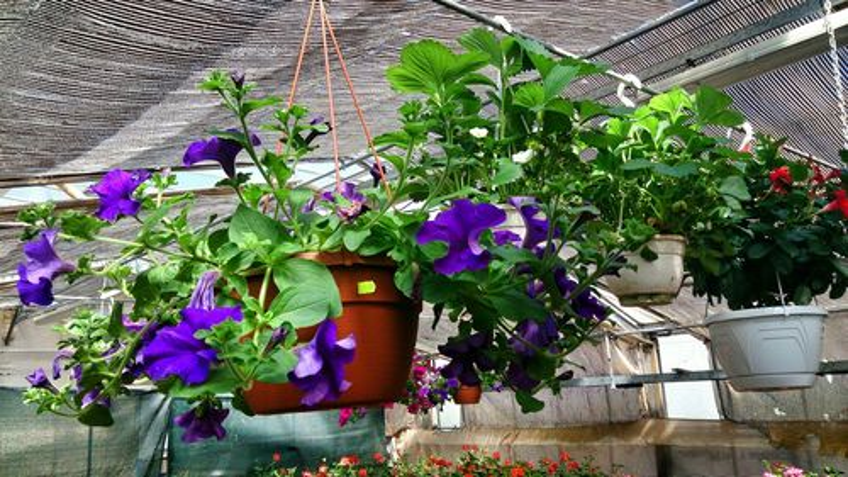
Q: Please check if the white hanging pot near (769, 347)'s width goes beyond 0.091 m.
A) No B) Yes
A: B) Yes
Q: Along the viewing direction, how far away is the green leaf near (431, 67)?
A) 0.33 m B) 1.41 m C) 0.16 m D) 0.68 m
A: B) 1.41 m
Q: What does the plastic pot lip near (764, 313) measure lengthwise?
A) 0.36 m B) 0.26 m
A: B) 0.26 m
